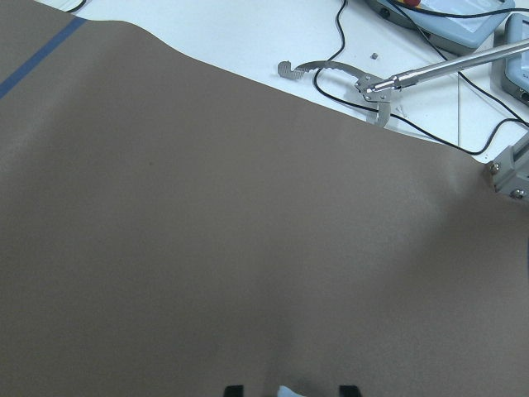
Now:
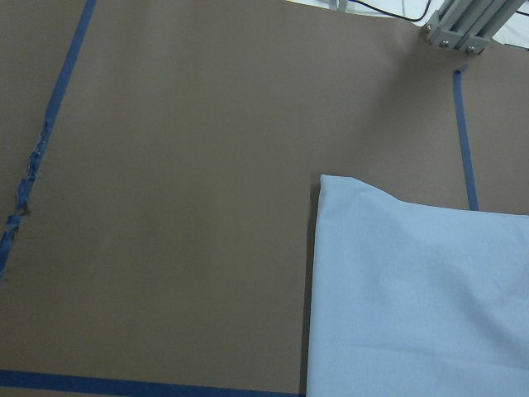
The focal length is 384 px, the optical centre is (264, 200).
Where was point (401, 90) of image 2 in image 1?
[446, 250]
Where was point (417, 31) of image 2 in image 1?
[478, 170]
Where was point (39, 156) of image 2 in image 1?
out of view
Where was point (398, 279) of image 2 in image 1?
out of view
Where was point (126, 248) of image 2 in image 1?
out of view
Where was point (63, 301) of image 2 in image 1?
out of view
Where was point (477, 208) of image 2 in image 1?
out of view
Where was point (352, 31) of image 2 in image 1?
[385, 153]
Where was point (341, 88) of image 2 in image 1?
[354, 230]
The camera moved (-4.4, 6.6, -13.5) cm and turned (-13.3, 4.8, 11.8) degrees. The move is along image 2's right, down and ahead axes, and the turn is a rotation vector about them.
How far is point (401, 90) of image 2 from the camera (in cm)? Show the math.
Match in image 1: (446, 250)
Lens distortion: small
With the camera's turn undone = (446, 250) rotated by (13.3, -4.8, -11.8) degrees = (406, 127)
Disparity in y = 127 - 90 = 37 px
Pixels from centre = 127 - 200 = -73 px
Depth = (focal length * move down - pixels from centre * move ahead) / disparity = (384 * 6.6 - (-73) * (-13.5)) / 37 = (2534.4 - 985.5) / 37 = 1548.9 / 37 = 41.9 cm
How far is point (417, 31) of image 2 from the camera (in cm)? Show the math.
Match in image 1: (478, 170)
Lens distortion: small
With the camera's turn undone = (478, 170) rotated by (13.3, -4.8, -11.8) degrees = (429, 39)
Disparity in x = 429 - 417 = 12 px
Pixels from centre = 429 - 264 = 165 px
Depth = (focal length * move right - pixels from centre * move ahead) / disparity = (384 * (-4.4) - 165 * (-13.5)) / 12 = (-1689.6 - (-2227.5)) / 12 = 537.9 / 12 = 44.8 cm
